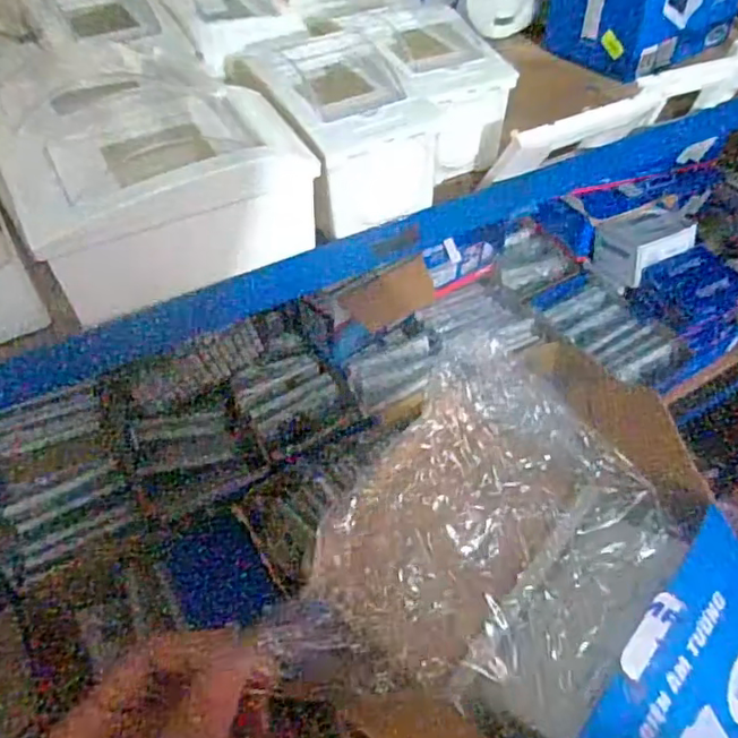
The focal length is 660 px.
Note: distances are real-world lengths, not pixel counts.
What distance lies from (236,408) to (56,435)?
0.214 m

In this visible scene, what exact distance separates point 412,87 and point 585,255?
2.475ft

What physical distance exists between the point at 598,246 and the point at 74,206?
2.907 ft

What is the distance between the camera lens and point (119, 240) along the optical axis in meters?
0.296

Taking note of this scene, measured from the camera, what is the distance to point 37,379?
83.4cm

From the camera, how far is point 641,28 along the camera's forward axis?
0.480 m

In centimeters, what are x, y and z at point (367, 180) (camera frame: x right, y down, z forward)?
(0.0, -9.8, 33.9)

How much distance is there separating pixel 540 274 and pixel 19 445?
769mm

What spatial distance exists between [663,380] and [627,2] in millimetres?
552

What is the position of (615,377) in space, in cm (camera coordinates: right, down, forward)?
(34.1, 1.1, 88.7)

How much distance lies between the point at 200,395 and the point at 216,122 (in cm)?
59.5

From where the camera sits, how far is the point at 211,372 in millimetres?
881

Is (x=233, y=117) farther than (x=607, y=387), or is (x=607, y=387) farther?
(x=607, y=387)

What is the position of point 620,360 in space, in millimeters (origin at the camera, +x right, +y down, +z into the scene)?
(357, -13, 906)

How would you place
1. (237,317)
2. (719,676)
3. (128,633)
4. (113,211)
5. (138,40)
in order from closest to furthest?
(113,211) < (719,676) < (138,40) < (128,633) < (237,317)

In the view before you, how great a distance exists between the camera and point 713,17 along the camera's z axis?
20.94 inches

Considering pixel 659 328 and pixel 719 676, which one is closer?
pixel 719 676

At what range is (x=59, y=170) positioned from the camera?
0.298m

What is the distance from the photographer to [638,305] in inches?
38.05

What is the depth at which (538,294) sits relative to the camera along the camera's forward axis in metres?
1.020

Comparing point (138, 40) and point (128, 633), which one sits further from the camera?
point (128, 633)

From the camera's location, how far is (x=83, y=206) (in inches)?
11.25

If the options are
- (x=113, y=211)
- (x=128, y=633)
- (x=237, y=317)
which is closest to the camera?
(x=113, y=211)
